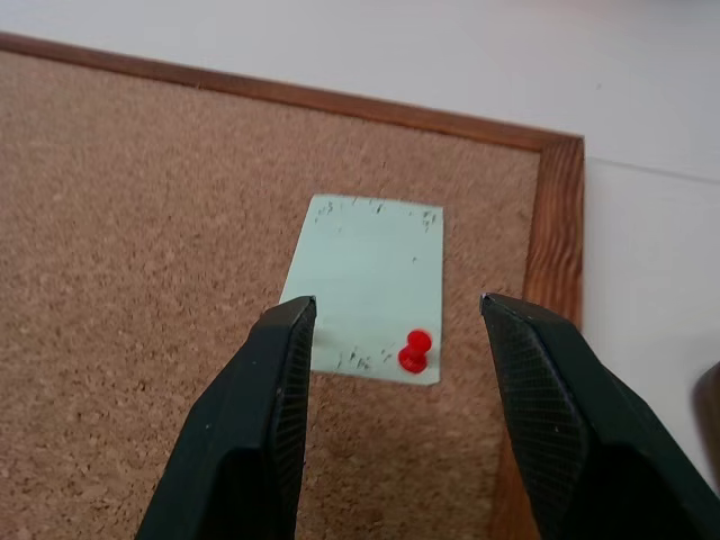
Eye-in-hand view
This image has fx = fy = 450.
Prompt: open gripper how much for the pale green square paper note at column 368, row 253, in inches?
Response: 2.0

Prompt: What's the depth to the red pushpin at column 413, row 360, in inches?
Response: 5.0

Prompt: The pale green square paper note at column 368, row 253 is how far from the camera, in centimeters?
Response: 15.5

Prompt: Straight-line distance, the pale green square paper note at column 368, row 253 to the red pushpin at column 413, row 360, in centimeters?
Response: 4.4

